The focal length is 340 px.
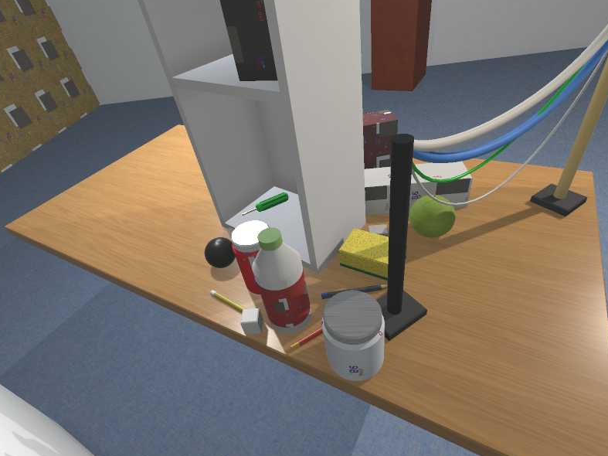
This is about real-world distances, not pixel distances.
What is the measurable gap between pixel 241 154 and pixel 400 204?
42.0 cm

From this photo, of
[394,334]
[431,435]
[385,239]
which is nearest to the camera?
[394,334]

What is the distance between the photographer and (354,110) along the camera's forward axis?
0.52 m

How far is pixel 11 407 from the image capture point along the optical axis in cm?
69.2

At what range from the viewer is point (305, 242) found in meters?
0.64

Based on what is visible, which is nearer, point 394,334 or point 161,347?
point 394,334

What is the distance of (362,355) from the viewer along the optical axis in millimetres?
397

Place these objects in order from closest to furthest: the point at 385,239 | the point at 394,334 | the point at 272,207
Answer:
the point at 394,334 < the point at 385,239 < the point at 272,207

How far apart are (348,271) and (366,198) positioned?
0.540 ft

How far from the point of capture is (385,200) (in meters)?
0.67

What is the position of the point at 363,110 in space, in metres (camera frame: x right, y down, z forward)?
(0.483, -0.957, 2.771)

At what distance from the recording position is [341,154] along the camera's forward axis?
1.732ft

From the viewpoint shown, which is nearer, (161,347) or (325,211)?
(325,211)

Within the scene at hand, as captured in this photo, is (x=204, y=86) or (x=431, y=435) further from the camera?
(x=431, y=435)

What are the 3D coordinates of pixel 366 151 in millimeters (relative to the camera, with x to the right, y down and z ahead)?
(130, -159, 711)

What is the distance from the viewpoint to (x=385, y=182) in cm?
66.0

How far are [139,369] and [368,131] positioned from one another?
114.4cm

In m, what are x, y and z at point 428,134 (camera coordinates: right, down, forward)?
(0.835, -0.625, 2.294)

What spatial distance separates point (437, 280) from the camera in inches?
21.47

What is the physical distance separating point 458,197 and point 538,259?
173mm

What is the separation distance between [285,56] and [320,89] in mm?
78

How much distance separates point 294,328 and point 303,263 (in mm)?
134

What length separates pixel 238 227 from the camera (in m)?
0.54
